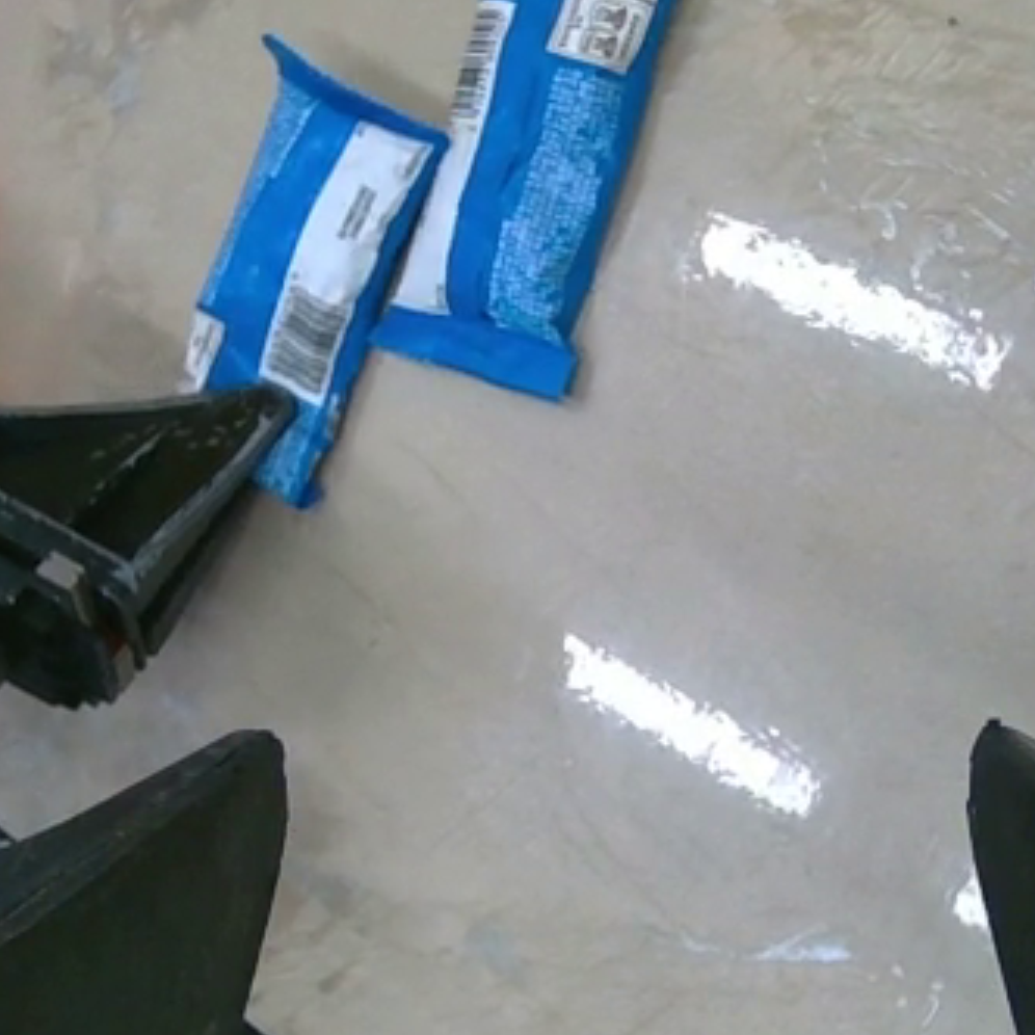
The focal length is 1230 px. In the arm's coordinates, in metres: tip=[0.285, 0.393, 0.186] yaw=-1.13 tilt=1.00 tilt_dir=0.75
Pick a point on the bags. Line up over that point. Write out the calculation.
Bags: at (547, 107)
Going straight down, the gripper lands at: (920, 718)
Gap right in the image ≈ -0.088 m
Gap up in the image ≈ 0.158 m
Image right, in the arm's axes = (cos(yaw), sin(yaw)) = (cos(-1.13), sin(-1.13)) = (0.427, -0.904)
Image up, in the arm's axes = (-sin(yaw), cos(yaw)) = (0.904, 0.427)
Move = gap right · image right + gap up · image up = -0.088 · (0.427, -0.904) + 0.158 · (0.904, 0.427) = (0.105, 0.147) m
Target = tip + move = (0.285, 0.393) + (0.105, 0.147) = (0.390, 0.540) m
Distance to move = √(0.105² + 0.147²) = 0.181 m
Lined up to begin with (within 0.02 m)? 0.181 ≥ 0.02, so no
